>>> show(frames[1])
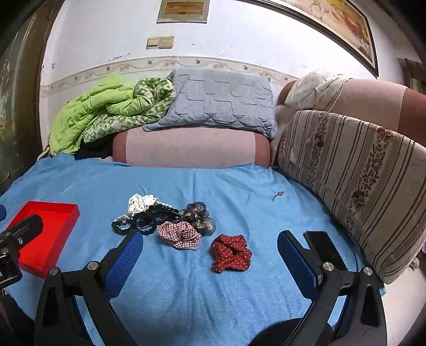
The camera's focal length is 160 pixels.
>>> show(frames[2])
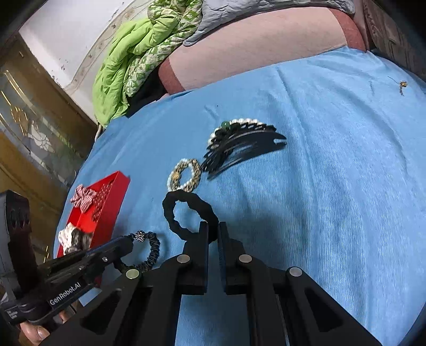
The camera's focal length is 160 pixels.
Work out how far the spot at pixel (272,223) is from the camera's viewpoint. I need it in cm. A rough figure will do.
14
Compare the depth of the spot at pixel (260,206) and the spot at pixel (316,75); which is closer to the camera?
spot at pixel (260,206)
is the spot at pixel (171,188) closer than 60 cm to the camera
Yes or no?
yes
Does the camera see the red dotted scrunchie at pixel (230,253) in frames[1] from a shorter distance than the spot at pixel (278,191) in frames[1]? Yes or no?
yes
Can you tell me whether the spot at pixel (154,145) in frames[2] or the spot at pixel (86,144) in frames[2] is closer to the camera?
spot at pixel (154,145) in frames[2]
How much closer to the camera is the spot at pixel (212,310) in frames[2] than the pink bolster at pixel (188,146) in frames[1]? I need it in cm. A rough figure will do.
61
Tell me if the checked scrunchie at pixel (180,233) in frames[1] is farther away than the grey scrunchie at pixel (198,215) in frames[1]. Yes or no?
no
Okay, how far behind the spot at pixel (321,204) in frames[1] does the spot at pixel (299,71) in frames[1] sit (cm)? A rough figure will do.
37
